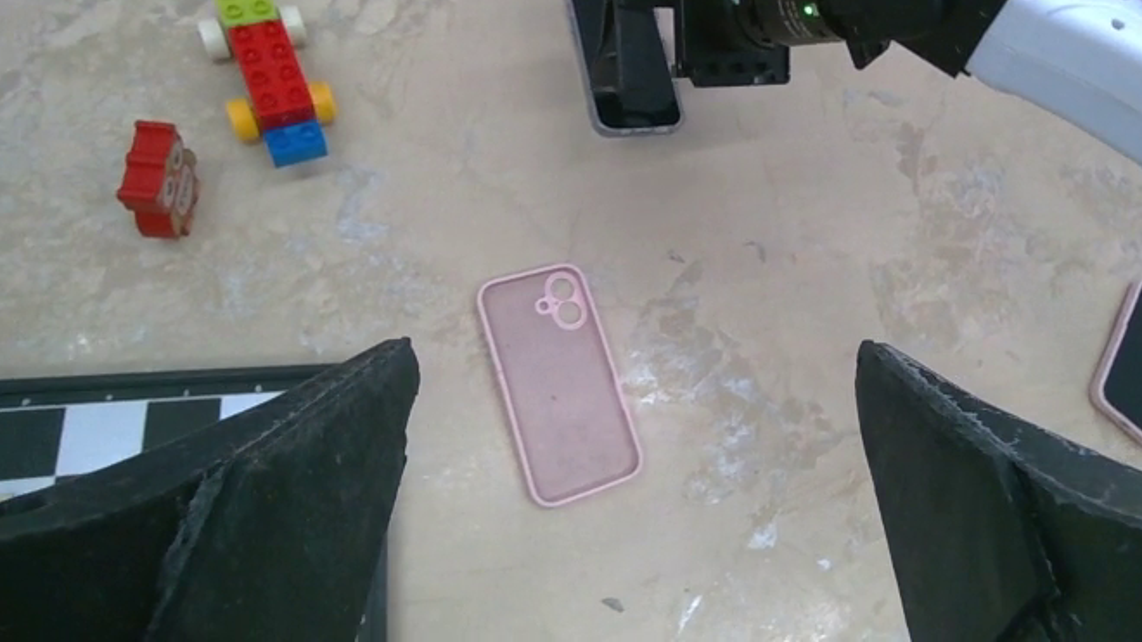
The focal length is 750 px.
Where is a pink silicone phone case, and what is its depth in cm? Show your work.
Position in the image: (575, 435)
Opposite edges: (527, 272), (590, 491)
Apparent size = sqrt((590 - 527)^2 + (491 - 272)^2) = 228 px
Physical size ≈ 15.1 cm
Depth = focal length * physical size / apparent size = 750 * 15.1 / 228 = 49.7 cm
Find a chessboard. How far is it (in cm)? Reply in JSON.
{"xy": [25, 433], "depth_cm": 37.5}
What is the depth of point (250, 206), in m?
0.472
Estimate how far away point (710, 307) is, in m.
0.552
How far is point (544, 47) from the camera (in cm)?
58.8
